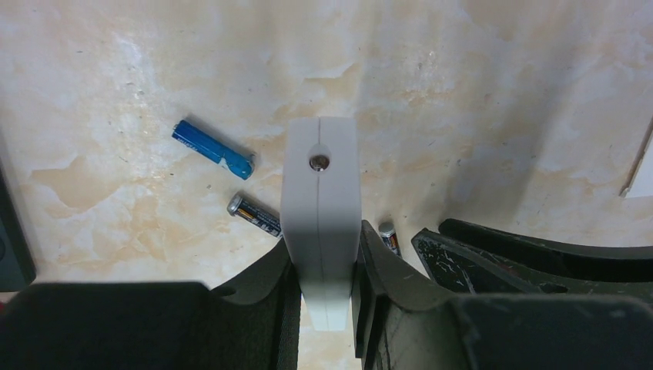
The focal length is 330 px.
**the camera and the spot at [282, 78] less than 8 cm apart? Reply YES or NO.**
NO

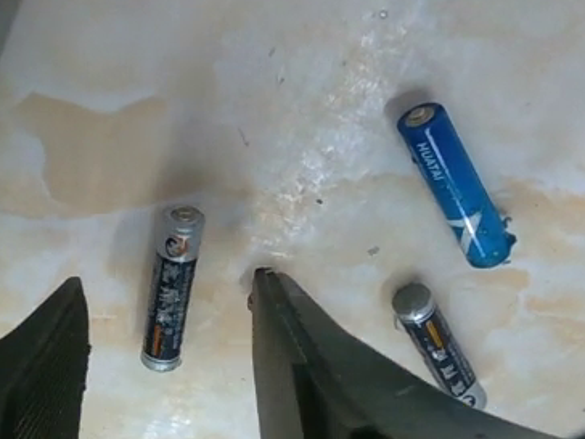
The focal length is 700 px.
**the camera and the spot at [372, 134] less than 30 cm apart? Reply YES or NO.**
YES

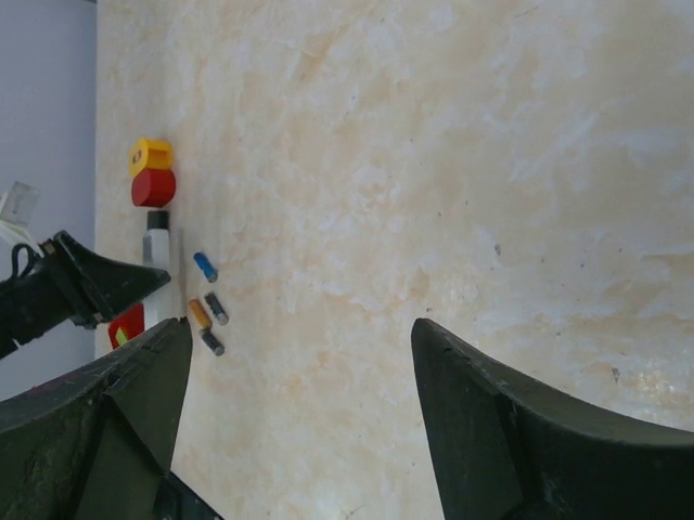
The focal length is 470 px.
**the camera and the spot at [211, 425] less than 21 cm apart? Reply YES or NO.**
NO

